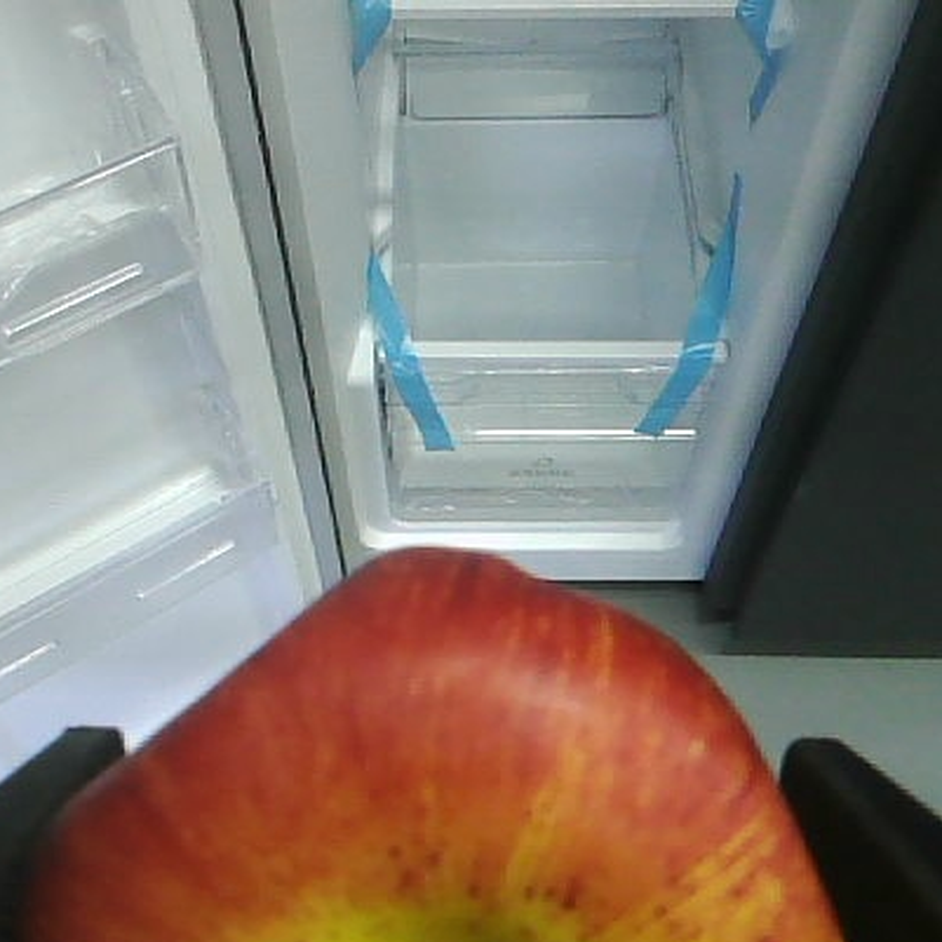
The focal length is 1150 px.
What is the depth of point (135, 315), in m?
0.67
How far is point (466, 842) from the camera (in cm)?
8.6
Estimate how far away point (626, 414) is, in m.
1.02
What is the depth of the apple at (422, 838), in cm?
9.0
